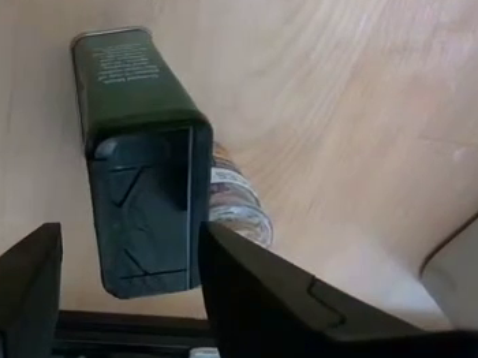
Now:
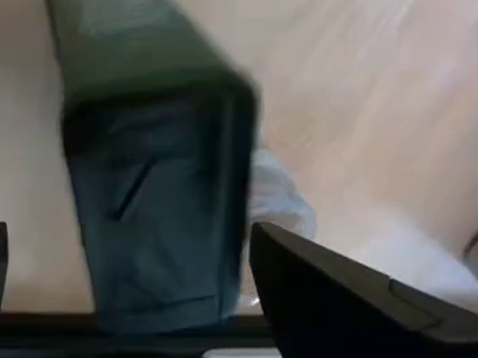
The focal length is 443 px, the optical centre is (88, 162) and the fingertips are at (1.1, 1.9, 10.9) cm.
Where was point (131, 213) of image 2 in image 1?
[129, 203]
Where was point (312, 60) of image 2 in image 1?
[277, 105]
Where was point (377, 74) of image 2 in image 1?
[331, 117]
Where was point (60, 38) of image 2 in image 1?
[81, 82]
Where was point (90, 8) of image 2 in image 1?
[106, 62]
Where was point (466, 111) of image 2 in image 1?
[407, 149]
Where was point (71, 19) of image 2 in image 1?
[90, 69]
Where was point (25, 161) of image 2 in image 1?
[46, 173]
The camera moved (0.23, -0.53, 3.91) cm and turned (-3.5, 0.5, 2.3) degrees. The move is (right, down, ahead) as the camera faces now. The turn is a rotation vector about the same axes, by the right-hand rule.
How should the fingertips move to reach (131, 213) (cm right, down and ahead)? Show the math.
Same point in image 1: (129, 203)
Lens distortion: small
With the camera's turn undone = (129, 203) rotated by (3.5, -0.5, -2.3) degrees = (126, 174)
Shift in y = 174 - 213 = -39 px
Pixels from centre = 174 - 162 = 12 px
Depth = (focal length * move down - pixels from centre * move ahead) / shift = (443 * (-0.53) - 12 * 3.91) / (-39) = (-234.79 - 46.92) / (-39) = -281.71 / (-39) = 7.2 cm
Right of the camera = (x - centre x) * depth / focal length = (131 - 88) * 7.2 / 443 = 0.7 cm
Down from the camera = (y - centre y) * depth / focal length = (213 - 162) * 7.2 / 443 = 0.8 cm
From the fingertips = (right, down, depth) - fingertips = (0.7, 0.8, 7.2) - (1.1, 1.9, 10.9) = (-0.4, -1.1, -3.7) cm
Between the fingers? no
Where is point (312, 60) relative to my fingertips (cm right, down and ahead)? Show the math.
Same point in image 1: (277, 105)
Lens distortion: small
With the camera's turn undone = (277, 105) rotated by (3.5, -0.5, -2.3) degrees = (271, 70)
Shift in x = 271 - 312 = -41 px
Pixels from centre = 271 - 88 = 183 px
Depth = (focal length * move right - pixels from centre * move ahead) / shift = (443 * 0.23 - 183 * 3.91) / (-41) = (101.89 - 715.53) / (-41) = -613.64 / (-41) = 15.0 cm
Right of the camera = (x - centre x) * depth / focal length = (312 - 88) * 15.0 / 443 = 7.6 cm
Down from the camera = (y - centre y) * depth / focal length = (60 - 162) * 15.0 / 443 = -3.5 cm
From the fingertips = (right, down, depth) - fingertips = (7.6, -3.5, 15.0) - (1.1, 1.9, 10.9) = (6.5, -5.4, 4.1) cm
Between the fingers? no
